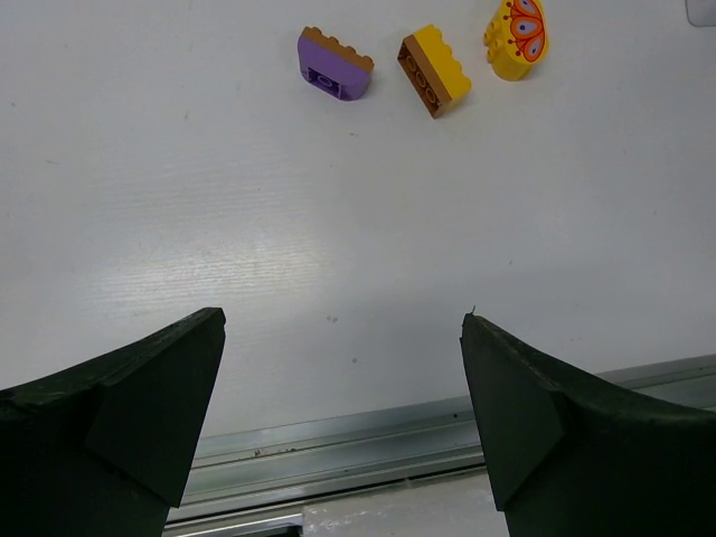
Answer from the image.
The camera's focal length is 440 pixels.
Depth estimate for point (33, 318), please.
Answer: Approximately 35.6 centimetres.
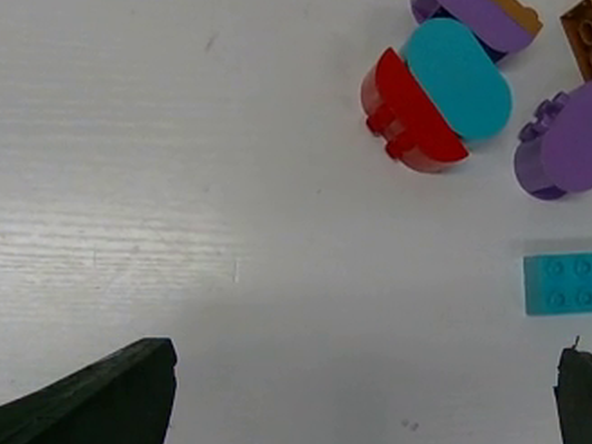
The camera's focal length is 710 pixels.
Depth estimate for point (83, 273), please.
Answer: Approximately 33.6 centimetres.
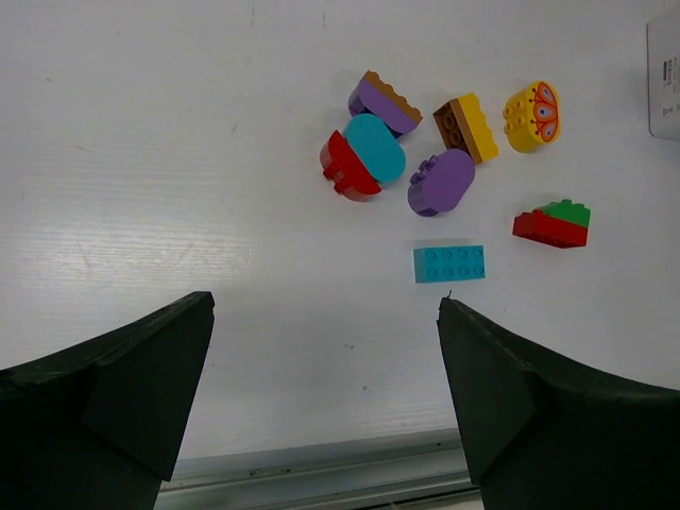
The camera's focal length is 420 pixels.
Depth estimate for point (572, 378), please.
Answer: Approximately 7.5 centimetres.
